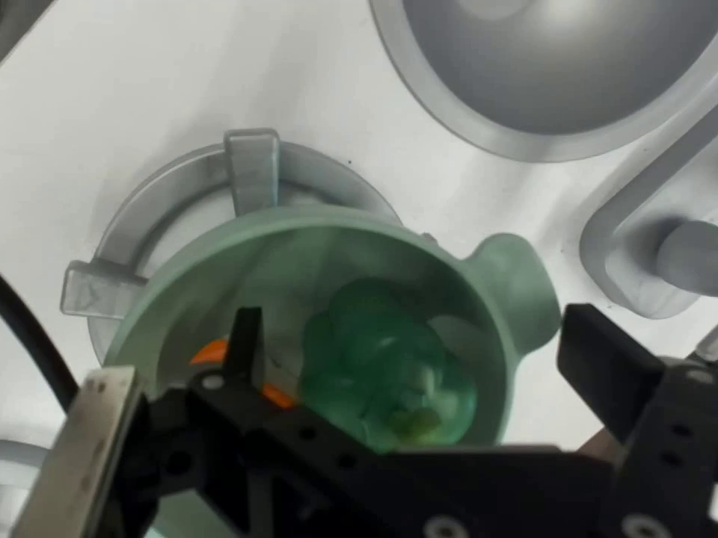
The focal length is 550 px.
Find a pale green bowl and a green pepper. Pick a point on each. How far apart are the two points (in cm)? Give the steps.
Pale green bowl: pixel (317, 217), depth ≈ 13.3 cm
Green pepper: pixel (369, 359), depth ≈ 14.9 cm
Difference across the image ≈ 4.0 cm
Depth difference = 14.9 - 13.3 = 1.6 cm
Total distance = sqrt(difference across the image^2 + depth difference^2) = sqrt(4.0^2 + 1.6^2) = 4.3 cm
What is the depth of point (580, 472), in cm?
9.0
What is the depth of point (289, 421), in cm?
9.4
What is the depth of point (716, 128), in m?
0.210
